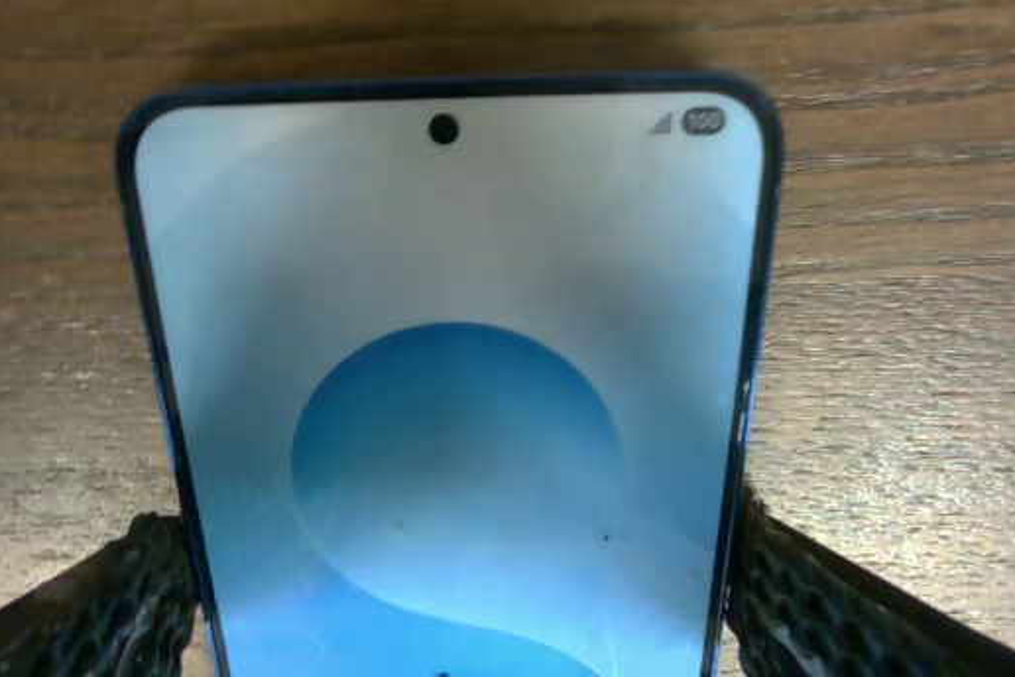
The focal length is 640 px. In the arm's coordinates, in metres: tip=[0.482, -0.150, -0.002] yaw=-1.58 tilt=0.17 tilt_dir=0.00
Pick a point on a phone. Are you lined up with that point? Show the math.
Phone: pixel (449, 363)
Going straight down, the gripper lands at: (461, 550)
Gap right in the picture ≈ -0.001 m
Gap up in the picture ≈ 0.035 m
Picture right, in the arm's axes = (cos(yaw), sin(yaw)) = (cos(-1.58), sin(-1.58)) = (-0.009, -1.000)
Picture up, in the arm's axes = (-sin(yaw), cos(yaw)) = (1.000, -0.009)
Move = gap right · picture right + gap up · picture up = -0.001 · (-0.009, -1.000) + 0.035 · (1.000, -0.009) = (0.035, 0.001) m
Target = tip + move = (0.482, -0.150) + (0.035, 0.001) = (0.517, -0.149) m
Length of the move = √(0.035² + 0.001²) = 0.035 m
Lined up (within 0.02 m)? 0.035 ≥ 0.02, so no
